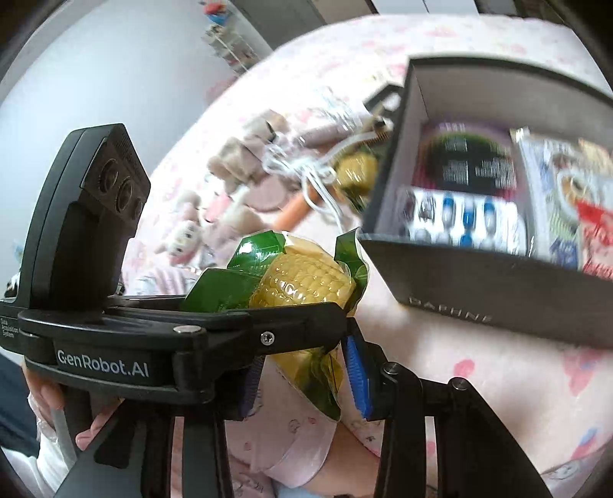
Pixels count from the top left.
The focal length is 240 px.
the point at (172, 207) depth value: 0.495 m.
the point at (151, 245) depth value: 0.491 m.
the point at (262, 150) depth value: 0.302 m.
the point at (451, 424) depth value: 0.048 m.
the point at (249, 77) depth value: 0.825 m.
the point at (301, 142) depth value: 0.324 m.
